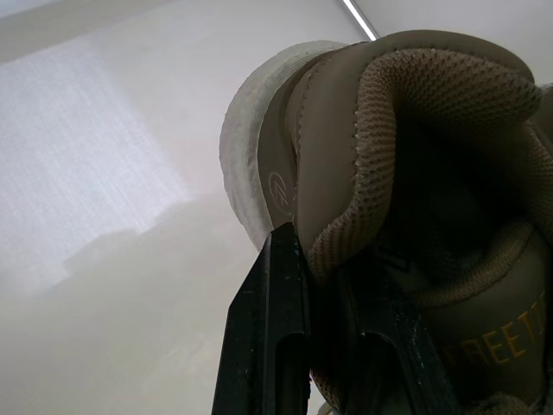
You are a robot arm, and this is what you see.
camera to the collar at pixel (x=363, y=172) distance pls
About 6.0 cm
Which is nearest the camera out of the spot at (x=47, y=126) and the spot at (x=393, y=41)?
The spot at (x=393, y=41)
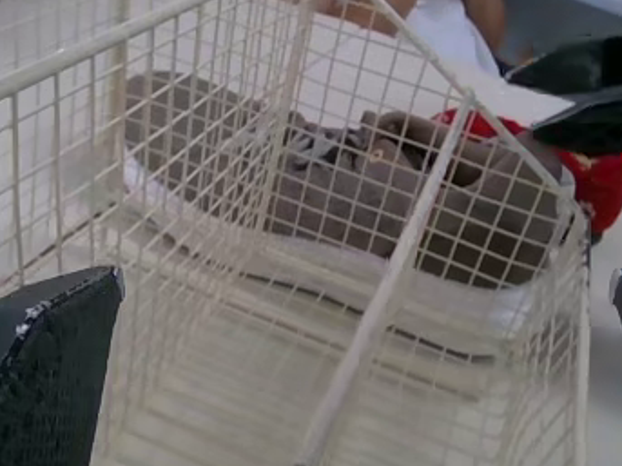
camera to the small red shoe at pixel (x=604, y=180) distance pls
About 47.2 cm
Which is nearest the camera out of the spot at (x=416, y=359) and the spot at (x=514, y=144)?
The spot at (x=514, y=144)
